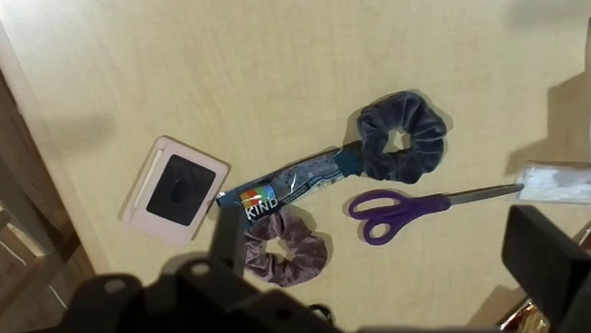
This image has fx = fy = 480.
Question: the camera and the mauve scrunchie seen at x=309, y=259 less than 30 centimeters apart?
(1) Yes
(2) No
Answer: 2

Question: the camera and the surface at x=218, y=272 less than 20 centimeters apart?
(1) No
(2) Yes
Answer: 2

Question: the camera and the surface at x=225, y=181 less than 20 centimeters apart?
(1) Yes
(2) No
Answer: 2

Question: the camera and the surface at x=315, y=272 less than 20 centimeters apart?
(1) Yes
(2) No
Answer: 2

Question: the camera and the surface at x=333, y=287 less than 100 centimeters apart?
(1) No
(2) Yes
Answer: 2

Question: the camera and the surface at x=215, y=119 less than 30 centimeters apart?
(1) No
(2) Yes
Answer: 1

